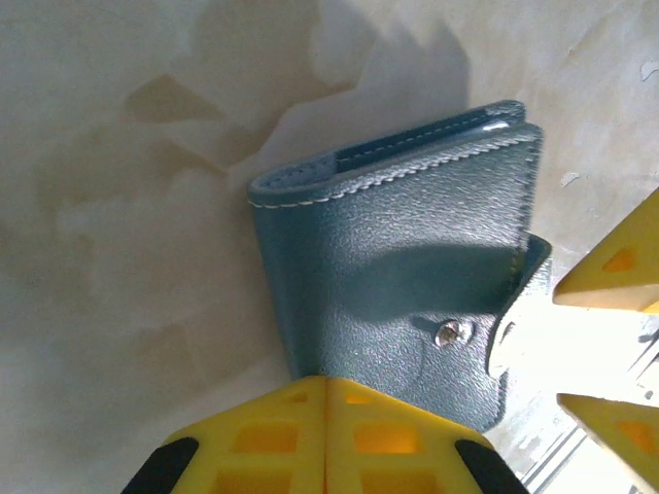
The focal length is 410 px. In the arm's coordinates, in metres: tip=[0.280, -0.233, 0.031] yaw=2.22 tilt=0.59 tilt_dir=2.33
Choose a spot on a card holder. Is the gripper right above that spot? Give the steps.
Card holder: pixel (402, 257)
Where the gripper would land: (289, 359)
Offset right in the image ≈ 0.019 m
Offset up in the image ≈ 0.032 m
Image right, in the arm's axes = (cos(yaw), sin(yaw)) = (cos(2.22), sin(2.22)) = (-0.605, 0.797)
Image up, in the arm's axes = (-sin(yaw), cos(yaw)) = (-0.797, -0.605)
Move = offset right * image right + offset up * image up = 0.019 * (-0.605, 0.797) + 0.032 * (-0.797, -0.605) = (-0.037, -0.004) m
Goal = tip + move = (0.280, -0.233) + (-0.037, -0.004) = (0.243, -0.237) m
Distance to move = sqrt((-0.037)^2 + (-0.004)^2) = 0.037 m
Lined up (within 0.02 m)? 0.037 >= 0.02, so no
